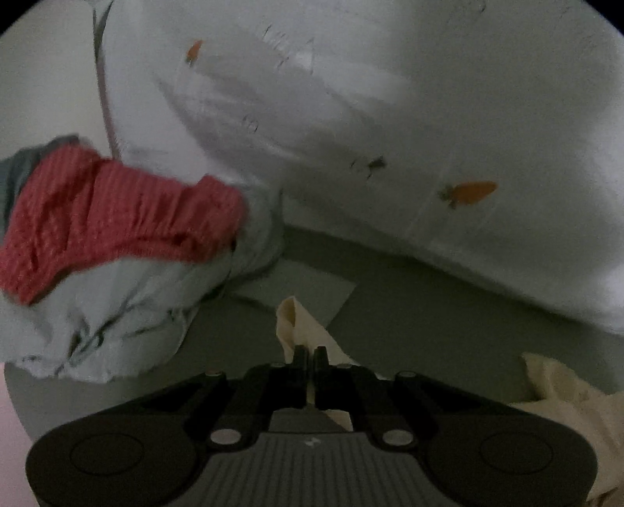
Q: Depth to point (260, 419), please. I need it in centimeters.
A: 6.6 centimeters
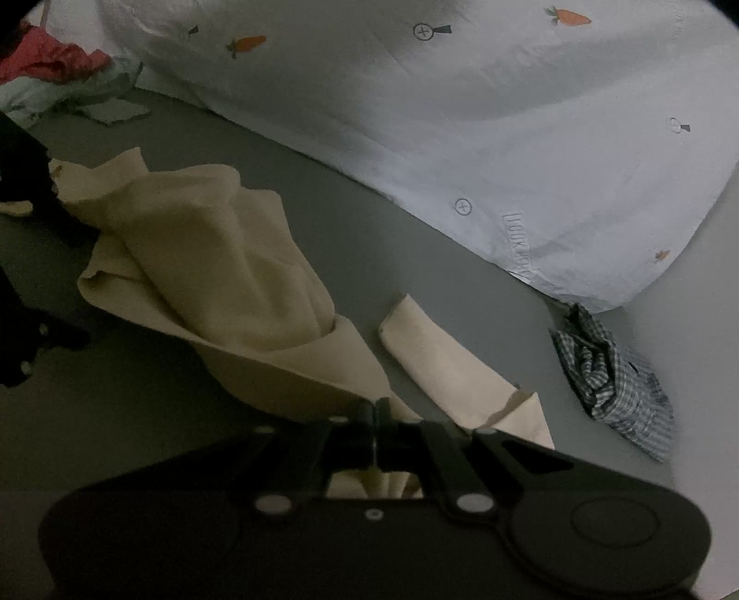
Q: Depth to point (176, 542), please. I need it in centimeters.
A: 3.9 centimeters
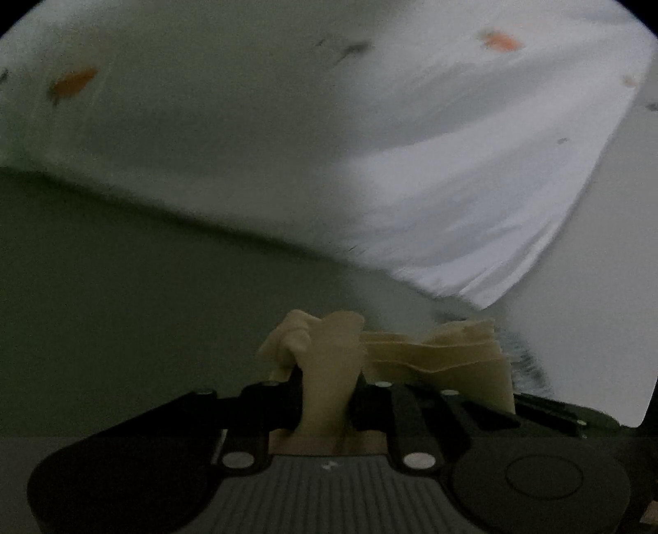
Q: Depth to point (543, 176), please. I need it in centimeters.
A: 45.9 centimeters
